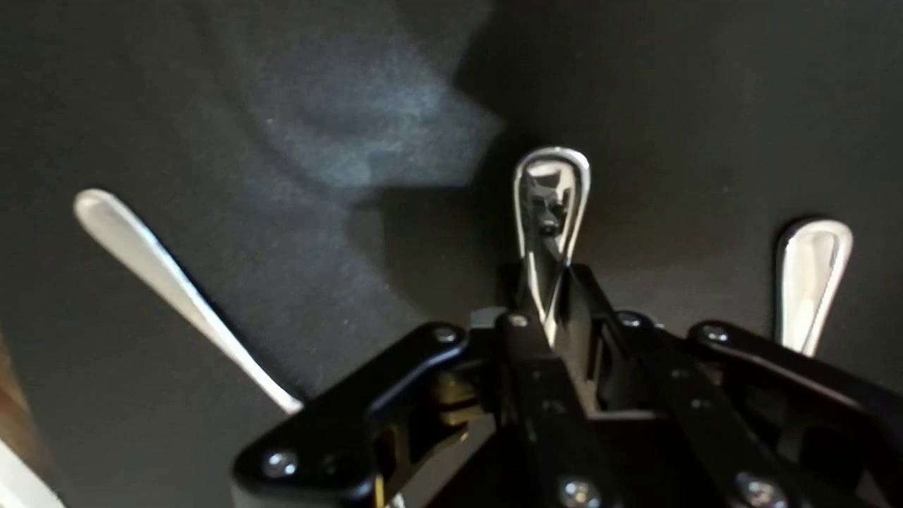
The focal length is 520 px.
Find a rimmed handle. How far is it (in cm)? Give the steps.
Location: (811, 275)
Edges: (774, 271), (835, 292)
Apparent span = √((835 - 774)² + (292 - 271)²) = 65 px
Physical span ≈ 2.3 cm
Distance = focal length · physical span / apparent span = 520 · 2.3 / 65 = 18.4 cm
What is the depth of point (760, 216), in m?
0.180
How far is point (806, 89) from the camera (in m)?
0.164
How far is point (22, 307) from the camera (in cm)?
19.9
